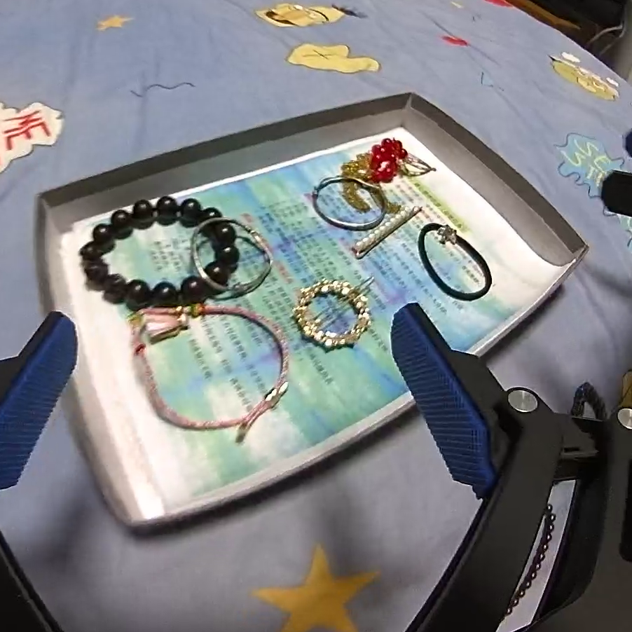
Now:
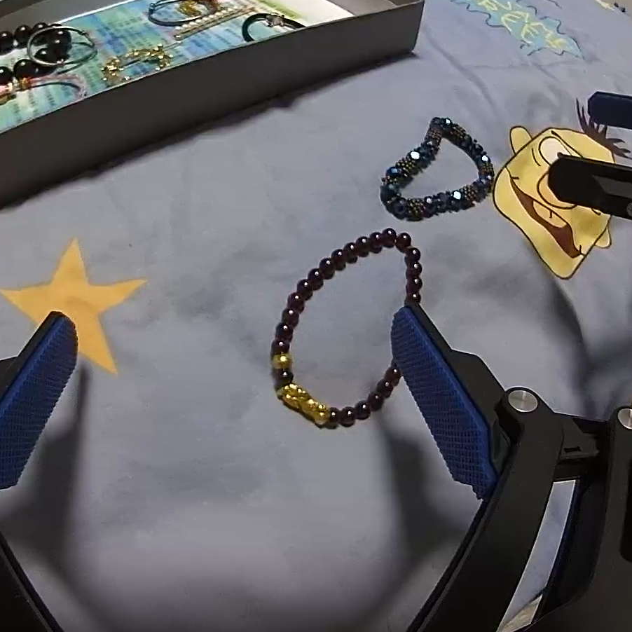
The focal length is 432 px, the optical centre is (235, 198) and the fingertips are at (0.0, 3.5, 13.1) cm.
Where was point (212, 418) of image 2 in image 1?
out of view
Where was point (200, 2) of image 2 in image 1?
[363, 187]
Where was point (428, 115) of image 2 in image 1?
[577, 383]
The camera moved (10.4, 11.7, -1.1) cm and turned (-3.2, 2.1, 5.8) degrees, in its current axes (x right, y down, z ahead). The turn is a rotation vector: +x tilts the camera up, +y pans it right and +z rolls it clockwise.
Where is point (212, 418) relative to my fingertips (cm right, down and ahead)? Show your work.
Match in image 1: out of view, so can't triangulate
Depth ≈ 12.0 cm
Right of the camera ≈ -0.7 cm
Down from the camera ≈ 6.7 cm
From the fingertips = (right, down, depth) − fingertips = (-0.7, 6.7, 12.0) − (0.0, 3.5, 13.1) = (-0.7, 3.2, -1.1) cm
Would the fingertips close on that exact spot? no
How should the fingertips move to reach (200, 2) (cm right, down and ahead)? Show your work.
Match in image 1: (363, 187)
Lens distortion: too large to triangulate
Depth ≈ 30.6 cm
Right of the camera ≈ -2.7 cm
Down from the camera ≈ -15.0 cm
From the fingertips = (right, down, depth) − fingertips = (-2.7, -15.0, 30.6) − (0.0, 3.5, 13.1) = (-2.7, -18.5, 17.5) cm
Would the fingertips close on that exact spot? no
